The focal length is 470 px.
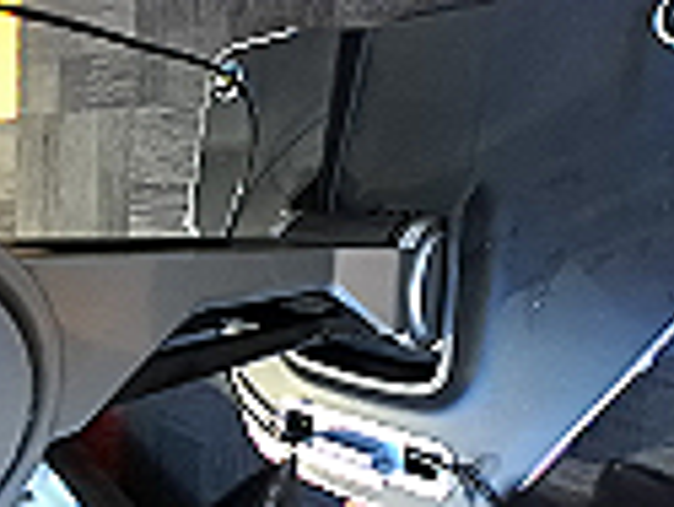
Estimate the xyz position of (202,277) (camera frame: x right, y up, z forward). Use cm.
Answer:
(-7.0, -1.3, 25.3)

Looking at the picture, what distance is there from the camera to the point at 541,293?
0.422m

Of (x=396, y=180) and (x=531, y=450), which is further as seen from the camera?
(x=396, y=180)

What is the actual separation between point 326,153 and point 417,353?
0.867 ft

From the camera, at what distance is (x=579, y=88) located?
1.383 ft

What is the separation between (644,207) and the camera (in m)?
0.383

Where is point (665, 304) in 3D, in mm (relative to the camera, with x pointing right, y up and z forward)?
(272, -42, 369)

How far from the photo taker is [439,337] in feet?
1.449

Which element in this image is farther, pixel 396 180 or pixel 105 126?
pixel 105 126

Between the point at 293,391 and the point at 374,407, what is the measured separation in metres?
0.108

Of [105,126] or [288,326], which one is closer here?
[288,326]

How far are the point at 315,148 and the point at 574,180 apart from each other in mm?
304

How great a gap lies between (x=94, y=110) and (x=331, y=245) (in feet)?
4.081

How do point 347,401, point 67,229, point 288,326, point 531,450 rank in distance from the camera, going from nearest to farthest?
point 288,326, point 531,450, point 347,401, point 67,229

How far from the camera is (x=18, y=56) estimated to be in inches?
60.73

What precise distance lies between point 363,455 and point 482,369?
159 mm

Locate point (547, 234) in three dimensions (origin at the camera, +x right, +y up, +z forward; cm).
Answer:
(19.6, 1.8, 42.5)

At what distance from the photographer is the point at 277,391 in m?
0.563

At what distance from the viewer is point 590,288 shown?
0.401 m

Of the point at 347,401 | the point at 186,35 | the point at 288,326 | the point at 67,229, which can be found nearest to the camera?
the point at 288,326

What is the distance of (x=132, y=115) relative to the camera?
123.8cm

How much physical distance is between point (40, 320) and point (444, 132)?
0.448 m

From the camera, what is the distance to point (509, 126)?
45.6 cm
